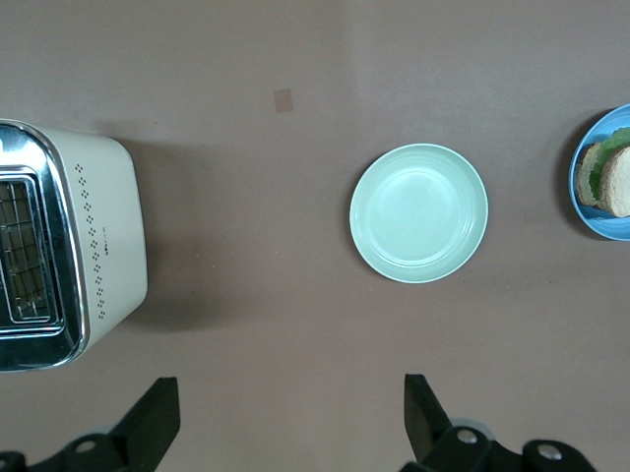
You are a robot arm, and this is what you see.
end effector lateral offset to the toaster (centimetres; positive means left) = 22.9
remaining fingertip advance to the pale green plate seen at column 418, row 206 (centimetres) = 39.6
the pale green plate left-right relation to gripper = right
EE vertical move in image to aim at the pale green plate = up
